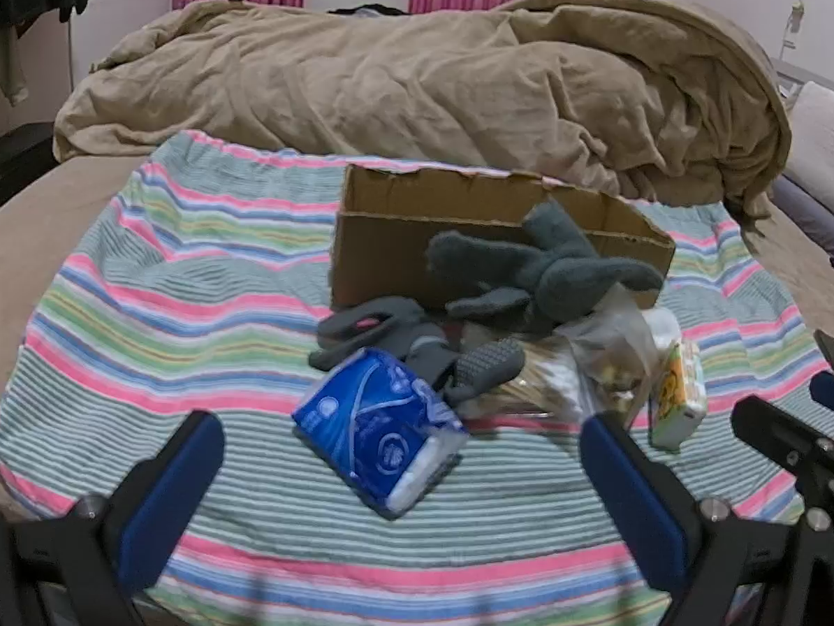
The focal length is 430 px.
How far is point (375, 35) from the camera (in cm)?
66.1
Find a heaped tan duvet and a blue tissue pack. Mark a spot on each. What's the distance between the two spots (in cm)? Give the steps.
Heaped tan duvet: at (437, 76), depth ≈ 51.3 cm
Blue tissue pack: at (381, 432), depth ≈ 19.7 cm
Gap in the image plane ≈ 36.2 cm
Depth gap = 51.3 - 19.7 = 31.6 cm
Distance = sqrt(gap in the image plane^2 + depth gap^2) = sqrt(36.2^2 + 31.6^2) = 48.1 cm
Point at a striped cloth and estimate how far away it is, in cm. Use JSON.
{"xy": [179, 293], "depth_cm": 29.9}
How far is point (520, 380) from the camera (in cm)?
22.9
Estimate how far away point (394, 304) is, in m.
0.273
